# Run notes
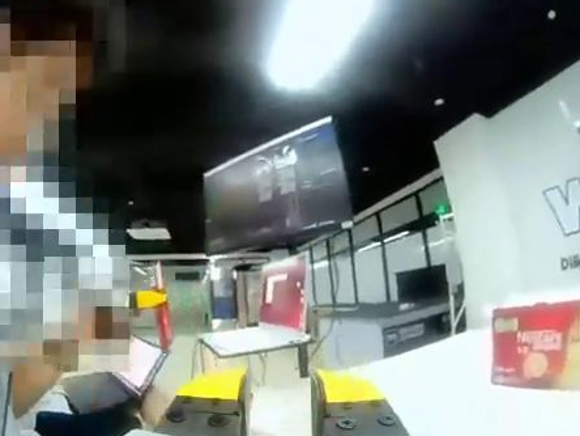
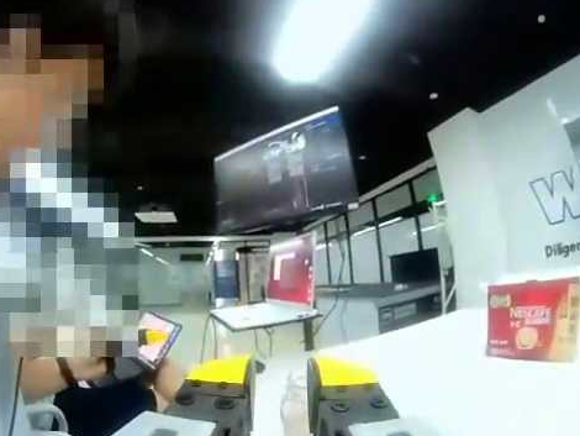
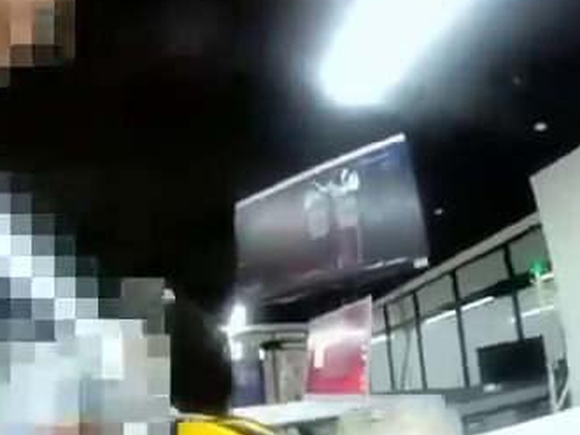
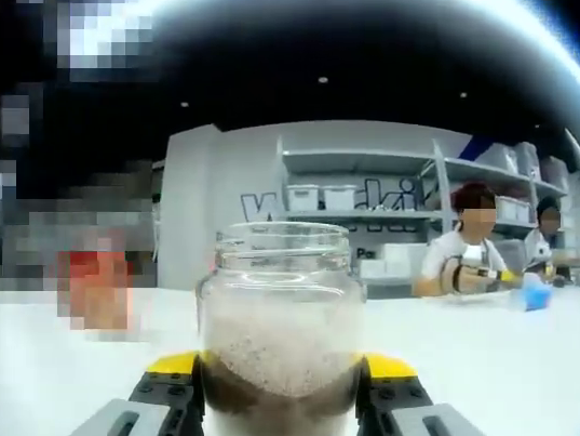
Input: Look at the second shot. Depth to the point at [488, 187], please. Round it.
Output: 2.1 meters
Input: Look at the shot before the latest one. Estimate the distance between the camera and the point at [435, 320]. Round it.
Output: 4.7 meters
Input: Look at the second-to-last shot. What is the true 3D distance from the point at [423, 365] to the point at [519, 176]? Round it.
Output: 3.2 meters
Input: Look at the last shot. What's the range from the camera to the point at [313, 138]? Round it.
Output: 2.6 meters
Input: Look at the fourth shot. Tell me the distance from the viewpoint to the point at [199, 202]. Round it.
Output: 2.5 meters
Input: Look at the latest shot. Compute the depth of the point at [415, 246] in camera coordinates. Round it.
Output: 1.8 meters
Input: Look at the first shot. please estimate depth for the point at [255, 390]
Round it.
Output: 0.6 meters
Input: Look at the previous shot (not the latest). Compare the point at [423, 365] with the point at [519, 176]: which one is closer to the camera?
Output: the point at [519, 176]
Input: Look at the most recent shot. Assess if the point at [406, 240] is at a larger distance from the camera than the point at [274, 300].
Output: yep
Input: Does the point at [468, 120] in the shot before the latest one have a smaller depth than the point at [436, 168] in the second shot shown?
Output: yep
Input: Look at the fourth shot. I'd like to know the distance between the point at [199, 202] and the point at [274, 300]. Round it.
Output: 2.7 meters
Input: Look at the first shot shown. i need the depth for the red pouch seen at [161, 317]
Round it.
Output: 0.4 meters
